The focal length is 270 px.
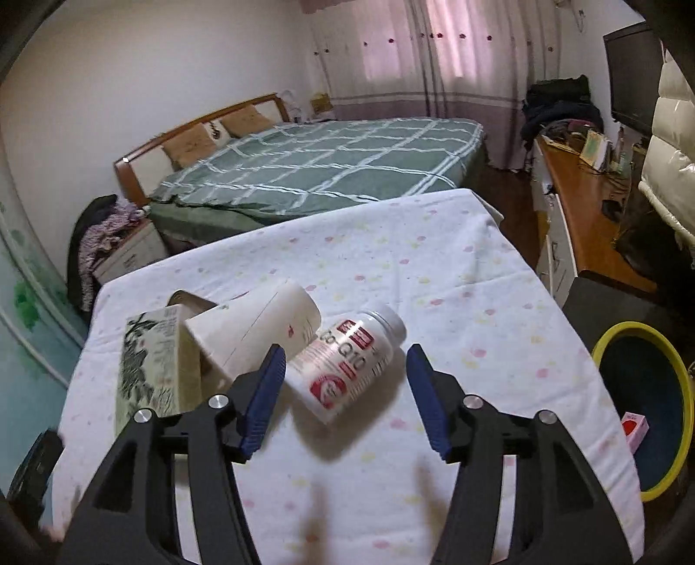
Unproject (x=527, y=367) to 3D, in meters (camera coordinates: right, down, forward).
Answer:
(0.139, 0.063, 0.162)

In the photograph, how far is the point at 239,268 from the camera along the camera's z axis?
301 mm

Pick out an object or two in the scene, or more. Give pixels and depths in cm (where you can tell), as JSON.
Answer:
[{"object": "yellow-rimmed bin", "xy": [682, 383]}, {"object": "white paper cup", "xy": [256, 333], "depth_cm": 16.5}, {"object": "green printed carton", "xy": [152, 370], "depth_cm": 15.6}, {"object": "pink carton", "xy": [634, 428]}, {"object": "wooden desk", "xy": [582, 209]}]

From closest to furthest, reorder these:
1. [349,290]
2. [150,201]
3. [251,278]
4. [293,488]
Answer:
1. [293,488]
2. [349,290]
3. [251,278]
4. [150,201]

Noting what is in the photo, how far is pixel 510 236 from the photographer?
58.38 inches

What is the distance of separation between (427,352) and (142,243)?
198.5 centimetres

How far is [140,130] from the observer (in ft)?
4.725

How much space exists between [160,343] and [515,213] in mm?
2130

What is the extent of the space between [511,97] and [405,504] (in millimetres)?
2895

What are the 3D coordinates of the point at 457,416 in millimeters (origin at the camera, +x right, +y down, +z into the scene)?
(35, 41, 70)

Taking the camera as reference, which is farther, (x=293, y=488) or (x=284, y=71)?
(x=284, y=71)

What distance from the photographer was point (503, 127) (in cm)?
191.9

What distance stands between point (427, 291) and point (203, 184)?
1.650 meters

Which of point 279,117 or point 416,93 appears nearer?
point 416,93

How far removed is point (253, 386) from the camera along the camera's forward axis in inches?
3.36

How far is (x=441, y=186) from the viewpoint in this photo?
2.654ft

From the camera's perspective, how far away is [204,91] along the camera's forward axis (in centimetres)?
176.2

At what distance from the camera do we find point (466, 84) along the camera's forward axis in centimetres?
190.6
